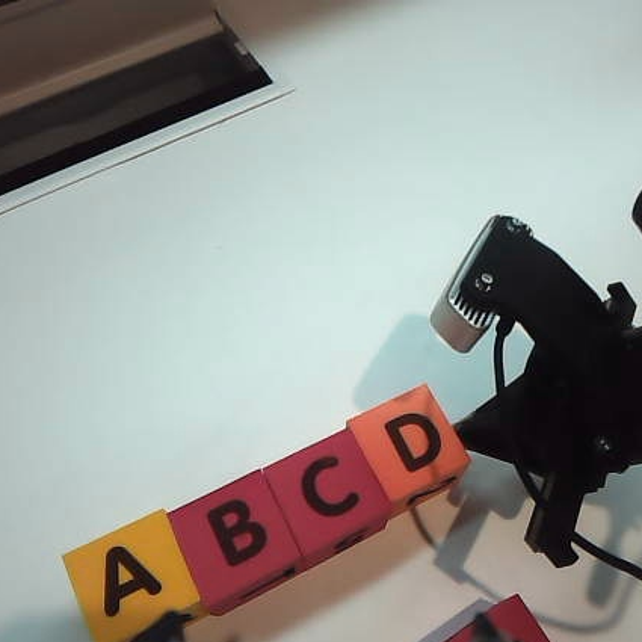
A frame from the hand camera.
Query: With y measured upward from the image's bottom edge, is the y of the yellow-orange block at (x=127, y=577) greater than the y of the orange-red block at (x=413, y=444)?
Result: no
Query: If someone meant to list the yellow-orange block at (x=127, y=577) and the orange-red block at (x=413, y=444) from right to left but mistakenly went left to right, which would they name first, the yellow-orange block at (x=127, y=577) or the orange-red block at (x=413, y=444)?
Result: the yellow-orange block
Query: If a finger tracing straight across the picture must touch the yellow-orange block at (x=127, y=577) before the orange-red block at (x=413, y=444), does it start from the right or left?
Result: left
